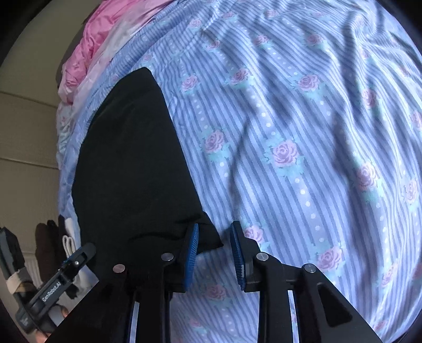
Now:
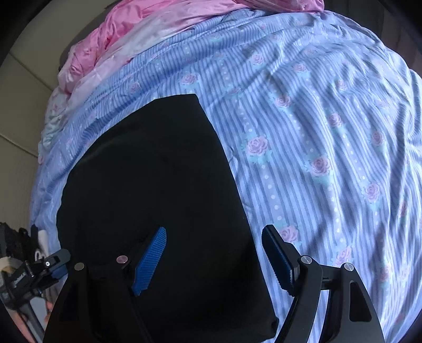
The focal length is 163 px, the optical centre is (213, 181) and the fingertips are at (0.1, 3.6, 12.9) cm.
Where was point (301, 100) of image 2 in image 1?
[227, 38]
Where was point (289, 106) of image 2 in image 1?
[218, 47]
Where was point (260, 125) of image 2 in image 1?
[192, 68]
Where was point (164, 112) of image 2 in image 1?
[129, 87]
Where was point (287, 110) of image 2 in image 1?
[216, 50]
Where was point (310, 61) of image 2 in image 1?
[239, 7]
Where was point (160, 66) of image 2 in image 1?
[128, 57]
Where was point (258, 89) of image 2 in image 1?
[195, 45]
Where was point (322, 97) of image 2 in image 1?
[249, 28]
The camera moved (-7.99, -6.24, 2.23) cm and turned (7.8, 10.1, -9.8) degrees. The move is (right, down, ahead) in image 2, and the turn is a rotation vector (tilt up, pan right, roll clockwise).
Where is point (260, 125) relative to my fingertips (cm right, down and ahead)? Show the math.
In image 1: (192, 68)
Lens distortion: large, but it has little effect on this depth
Corrected for the turn = (192, 68) rotated by (-7.8, -10.1, 9.8) degrees = (182, 92)
Shift in x = 182 - 260 = -78 px
Pixels from centre = 182 - 213 = -31 px
Depth = (focal length · move right - pixels from centre · move ahead) / shift = (163 · (-7.99) - (-31) · 2.23) / (-78) = (-1302.37 - (-69.13)) / (-78) = -1233.24 / (-78) = 15.8 cm
Right of the camera ≈ 4.9 cm
Down from the camera ≈ -5.8 cm
From the fingertips = (right, down, depth) - fingertips = (4.9, -5.8, 15.8) - (0.1, 3.6, 12.9) = (4.8, -9.4, 2.9) cm
Would closing now pinch that exact spot? no
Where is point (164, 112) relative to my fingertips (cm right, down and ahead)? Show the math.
In image 1: (129, 87)
Lens distortion: too large to triangulate
Depth by eye ≈ 14.8 cm
Right of the camera ≈ -4.9 cm
Down from the camera ≈ -6.9 cm
From the fingertips = (right, down, depth) - fingertips = (-4.9, -6.9, 14.8) - (0.1, 3.6, 12.9) = (-5.0, -10.5, 1.9) cm
Would closing now pinch that exact spot? no
